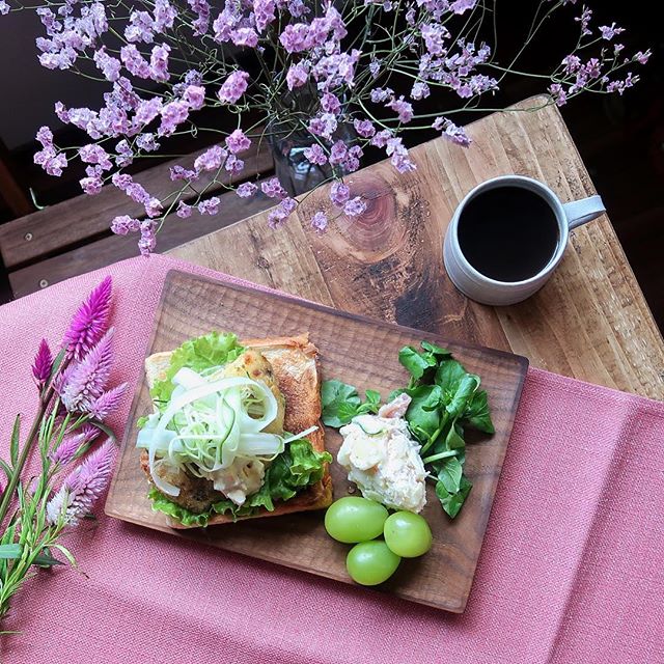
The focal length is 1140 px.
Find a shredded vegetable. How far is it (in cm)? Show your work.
Position in the image: (212, 427)
Opposite edges: (137, 446), (315, 427)
Span in pixels = sqrt((315 - 137)^2 + (446 - 427)^2) = 179 px
True span ≈ 11.2 cm
Distance from the camera = focal length * true span / span in pixels = 1140 * 11.2 / 179 = 71.3 cm
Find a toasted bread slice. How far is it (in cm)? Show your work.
Position in the image: (297, 411)
Opposite edges: (261, 340), (299, 510)
Span in pixels = sqrt((299 - 261)^2 + (510 - 340)^2) = 174 px
True span ≈ 11.6 cm
Distance from the camera = focal length * true span / span in pixels = 1140 * 11.6 / 174 = 76.0 cm
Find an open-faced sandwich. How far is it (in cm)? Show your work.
Position in the image: (234, 430)
Opposite edges: (185, 527), (282, 338)
Span in pixels = sqrt((282 - 185)^2 + (527 - 338)^2) = 212 px
True span ≈ 13.6 cm
Distance from the camera = focal length * true span / span in pixels = 1140 * 13.6 / 212 = 73.1 cm
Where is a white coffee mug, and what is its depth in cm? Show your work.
Position in the image: (532, 283)
Opposite edges: (453, 283), (599, 196)
Span in pixels = sqrt((599 - 453)^2 + (283 - 196)^2) = 170 px
True span ≈ 11.0 cm
Distance from the camera = focal length * true span / span in pixels = 1140 * 11.0 / 170 = 73.8 cm
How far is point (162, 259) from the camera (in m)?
0.807
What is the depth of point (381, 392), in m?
0.770
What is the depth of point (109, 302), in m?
0.802
